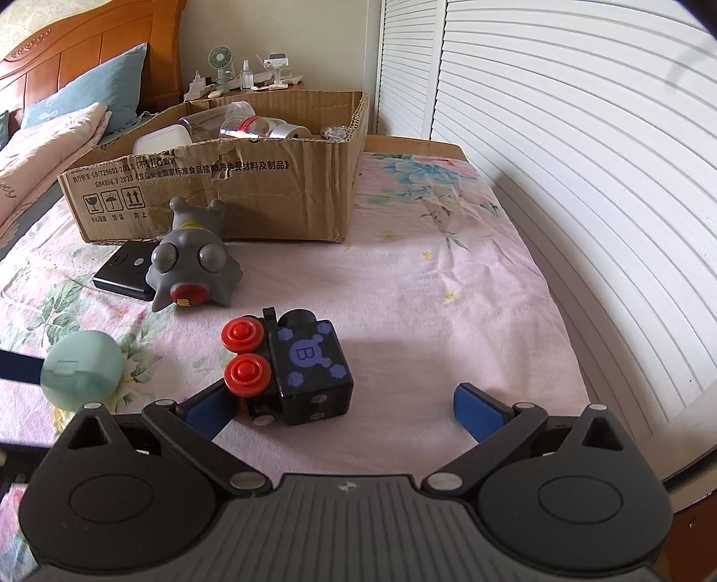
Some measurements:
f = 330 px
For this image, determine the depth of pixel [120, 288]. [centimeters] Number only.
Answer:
19.2
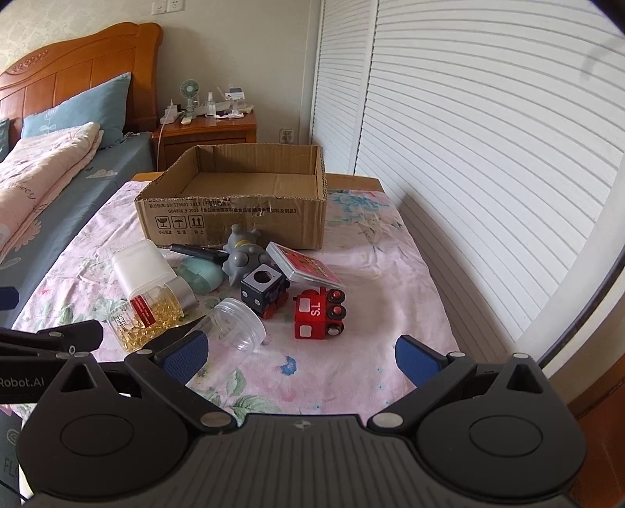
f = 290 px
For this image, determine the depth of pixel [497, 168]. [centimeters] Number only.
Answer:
36.2
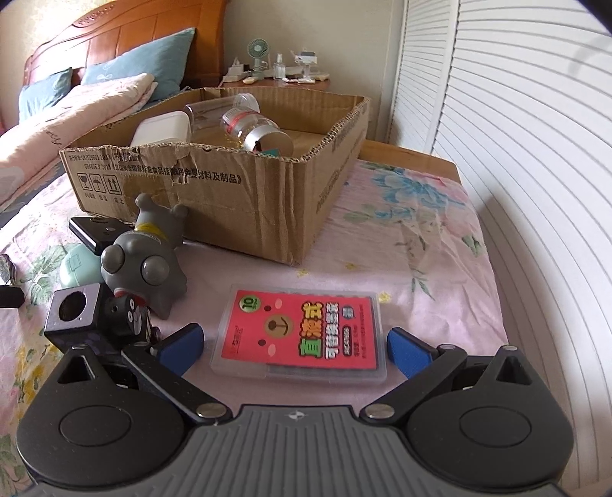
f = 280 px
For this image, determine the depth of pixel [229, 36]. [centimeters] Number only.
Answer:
105.9
